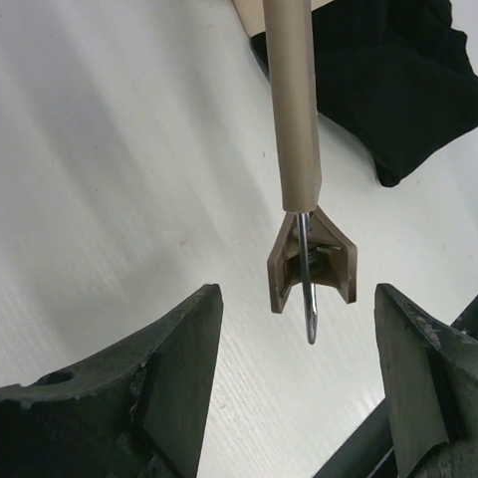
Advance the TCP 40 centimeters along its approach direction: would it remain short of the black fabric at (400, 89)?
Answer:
no
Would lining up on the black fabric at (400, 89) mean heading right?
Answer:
yes
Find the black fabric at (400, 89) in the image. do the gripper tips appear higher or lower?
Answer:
lower
